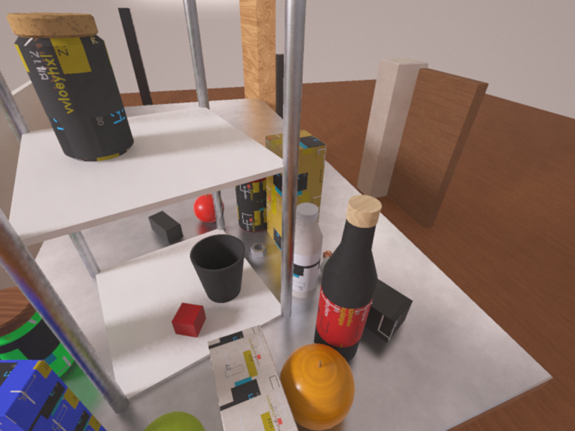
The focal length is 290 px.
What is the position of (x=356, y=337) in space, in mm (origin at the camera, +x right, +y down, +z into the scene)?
(83, 146, 352)

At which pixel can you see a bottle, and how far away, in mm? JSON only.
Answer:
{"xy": [349, 280], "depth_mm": 297}

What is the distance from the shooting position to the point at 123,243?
0.56 m

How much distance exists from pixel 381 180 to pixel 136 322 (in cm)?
174.6

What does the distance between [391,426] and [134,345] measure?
1.087ft

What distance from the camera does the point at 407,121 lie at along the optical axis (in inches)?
66.80

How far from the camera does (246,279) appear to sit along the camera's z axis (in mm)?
488

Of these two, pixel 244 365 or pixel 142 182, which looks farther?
pixel 244 365

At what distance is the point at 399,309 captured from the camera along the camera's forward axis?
1.295 ft

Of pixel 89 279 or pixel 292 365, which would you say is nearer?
pixel 292 365

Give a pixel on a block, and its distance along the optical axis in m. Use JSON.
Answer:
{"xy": [166, 227], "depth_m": 0.551}

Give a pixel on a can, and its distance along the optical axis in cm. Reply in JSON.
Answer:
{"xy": [252, 205], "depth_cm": 55.4}

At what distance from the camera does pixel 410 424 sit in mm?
328

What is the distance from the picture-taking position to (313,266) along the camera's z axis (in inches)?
16.94

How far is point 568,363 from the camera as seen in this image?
1083mm

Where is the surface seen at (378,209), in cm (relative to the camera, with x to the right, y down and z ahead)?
(8.2, -0.5, 26.3)

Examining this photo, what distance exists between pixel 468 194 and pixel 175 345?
2212 mm

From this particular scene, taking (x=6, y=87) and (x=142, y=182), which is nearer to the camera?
(x=142, y=182)

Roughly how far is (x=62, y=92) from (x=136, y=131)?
11.5cm

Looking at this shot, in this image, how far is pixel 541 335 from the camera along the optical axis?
1172mm
